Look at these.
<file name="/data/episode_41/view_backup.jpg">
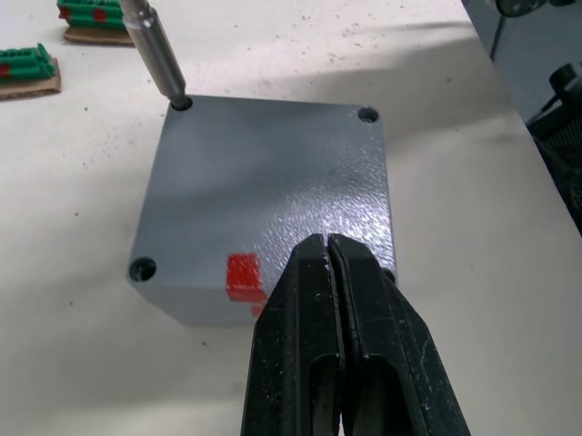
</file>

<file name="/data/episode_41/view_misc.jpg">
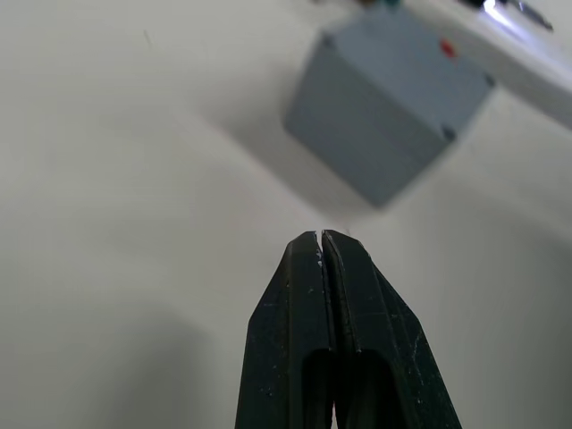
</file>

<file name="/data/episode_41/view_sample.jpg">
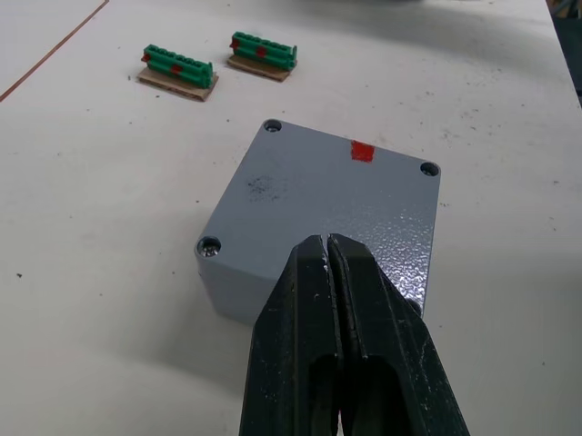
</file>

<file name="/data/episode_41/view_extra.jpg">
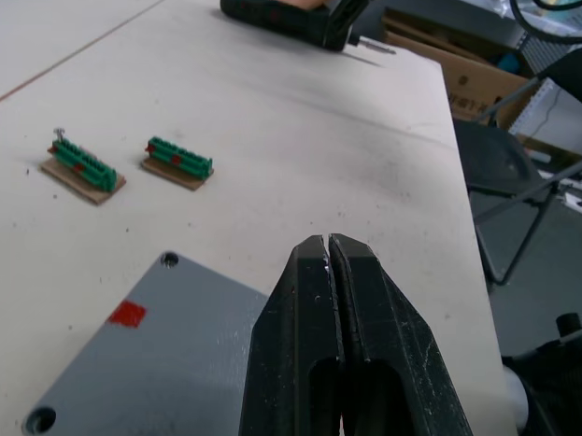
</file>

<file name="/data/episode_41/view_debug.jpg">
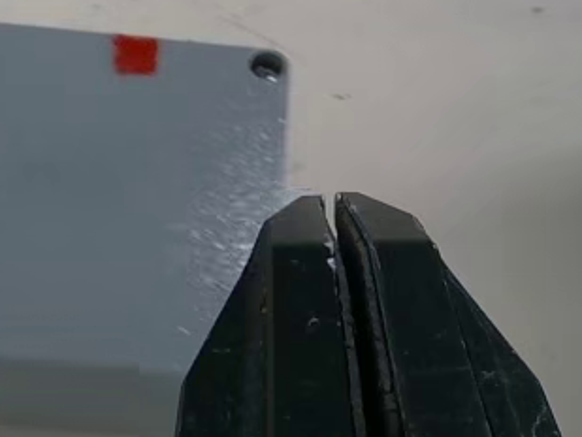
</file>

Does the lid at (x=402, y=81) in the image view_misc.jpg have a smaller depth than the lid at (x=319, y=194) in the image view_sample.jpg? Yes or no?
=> No
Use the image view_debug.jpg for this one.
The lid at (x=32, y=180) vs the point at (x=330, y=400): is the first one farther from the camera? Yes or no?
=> Yes
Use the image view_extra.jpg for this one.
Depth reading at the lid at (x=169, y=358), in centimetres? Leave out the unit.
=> 12.8
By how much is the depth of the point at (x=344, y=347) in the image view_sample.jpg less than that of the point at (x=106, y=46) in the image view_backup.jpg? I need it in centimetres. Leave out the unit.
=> 15.3
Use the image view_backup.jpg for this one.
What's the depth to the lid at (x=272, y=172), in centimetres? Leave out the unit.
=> 11.6
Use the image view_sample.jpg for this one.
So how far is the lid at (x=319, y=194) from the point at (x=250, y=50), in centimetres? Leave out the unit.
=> 16.8
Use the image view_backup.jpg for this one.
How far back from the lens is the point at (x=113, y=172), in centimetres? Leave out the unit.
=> 17.7
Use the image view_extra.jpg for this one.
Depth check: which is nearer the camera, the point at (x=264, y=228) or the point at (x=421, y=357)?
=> point at (x=421, y=357)
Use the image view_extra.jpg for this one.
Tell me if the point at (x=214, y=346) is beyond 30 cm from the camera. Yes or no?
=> No
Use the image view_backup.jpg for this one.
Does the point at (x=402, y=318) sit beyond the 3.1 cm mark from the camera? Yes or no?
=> Yes
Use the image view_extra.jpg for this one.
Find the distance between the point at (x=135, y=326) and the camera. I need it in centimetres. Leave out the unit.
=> 13.2
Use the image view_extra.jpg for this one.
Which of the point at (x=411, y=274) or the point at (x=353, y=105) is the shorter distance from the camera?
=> point at (x=411, y=274)
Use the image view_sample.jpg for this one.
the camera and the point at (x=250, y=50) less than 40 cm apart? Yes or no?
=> Yes
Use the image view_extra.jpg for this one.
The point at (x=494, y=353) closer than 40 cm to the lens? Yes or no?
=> Yes
